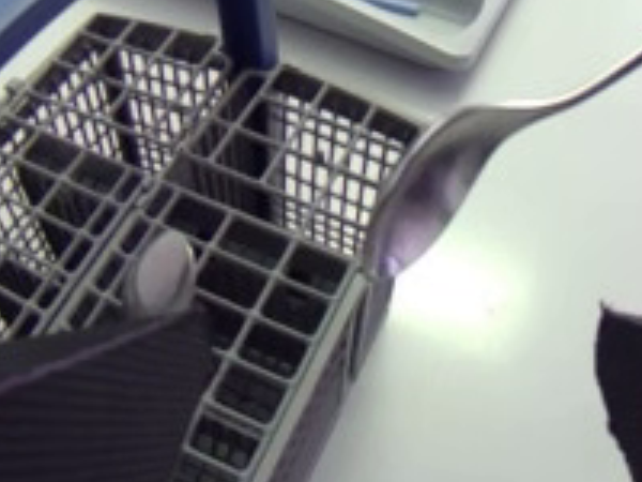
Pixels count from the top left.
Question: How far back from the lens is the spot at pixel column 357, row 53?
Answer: About 444 millimetres

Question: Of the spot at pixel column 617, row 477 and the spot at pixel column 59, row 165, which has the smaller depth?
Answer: The spot at pixel column 59, row 165

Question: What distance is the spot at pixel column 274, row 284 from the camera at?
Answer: About 209 millimetres

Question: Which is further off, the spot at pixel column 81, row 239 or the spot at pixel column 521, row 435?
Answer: The spot at pixel column 521, row 435

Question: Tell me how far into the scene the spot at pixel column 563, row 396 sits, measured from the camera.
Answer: About 317 millimetres

